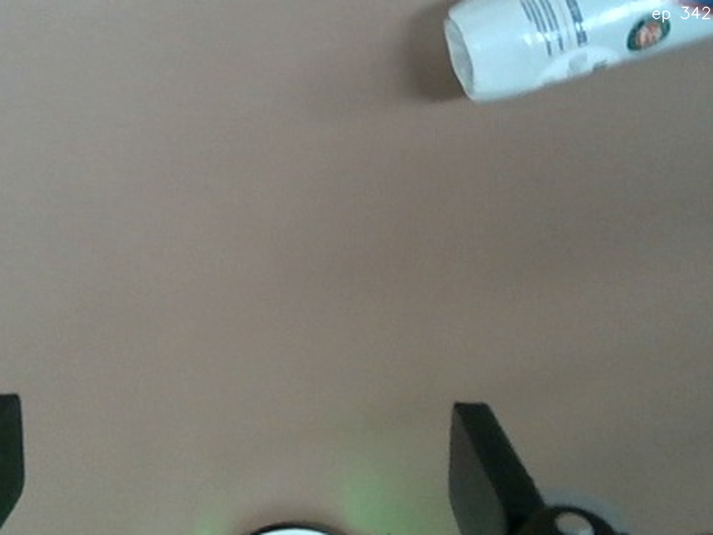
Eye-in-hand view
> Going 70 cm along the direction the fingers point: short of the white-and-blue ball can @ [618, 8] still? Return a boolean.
False
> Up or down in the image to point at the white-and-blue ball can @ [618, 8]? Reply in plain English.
Shift up, then it points at the white-and-blue ball can @ [618, 8].
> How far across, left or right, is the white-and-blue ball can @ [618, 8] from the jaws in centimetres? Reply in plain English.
Maybe 22.9 cm to the right.
